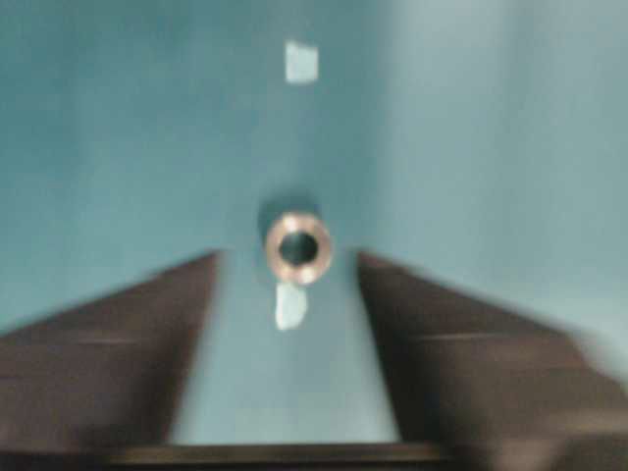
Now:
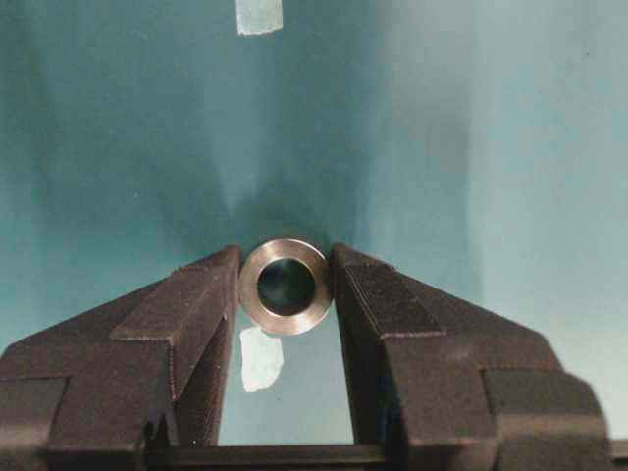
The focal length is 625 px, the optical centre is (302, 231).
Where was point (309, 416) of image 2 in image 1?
[325, 350]
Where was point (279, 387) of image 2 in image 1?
[304, 326]
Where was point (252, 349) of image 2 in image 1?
[285, 300]
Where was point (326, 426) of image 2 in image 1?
[336, 358]
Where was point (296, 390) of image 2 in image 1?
[316, 329]
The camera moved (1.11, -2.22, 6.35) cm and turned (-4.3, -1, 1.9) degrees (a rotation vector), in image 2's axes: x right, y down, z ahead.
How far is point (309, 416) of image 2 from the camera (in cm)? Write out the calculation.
Same point in image 1: (325, 350)
Lens distortion: small
Without the rotation = (325, 350) rotated by (4.3, 1, -1.9) degrees = (339, 301)
Parallax in y = 301 − 416 = -115 px
Pixels from centre = 301 − 231 = 70 px
Depth = (focal length × move down − pixels from centre × move ahead) ÷ parallax = (625 × (-2.22) − 70 × 6.35) ÷ (-115) = (-1387.5 − 444.5) ÷ (-115) = -1832 ÷ (-115) = 15.9 cm
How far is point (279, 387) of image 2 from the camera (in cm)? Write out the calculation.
Same point in image 1: (304, 326)
Lens distortion: small
Without the rotation = (304, 326) rotated by (4.3, 1, -1.9) degrees = (317, 278)
Parallax in y = 278 − 387 = -109 px
Pixels from centre = 278 − 231 = 47 px
Depth = (focal length × move down − pixels from centre × move ahead) ÷ parallax = (625 × (-2.22) − 47 × 6.35) ÷ (-109) = (-1387.5 − 298.45) ÷ (-109) = -1685.95 ÷ (-109) = 15.5 cm
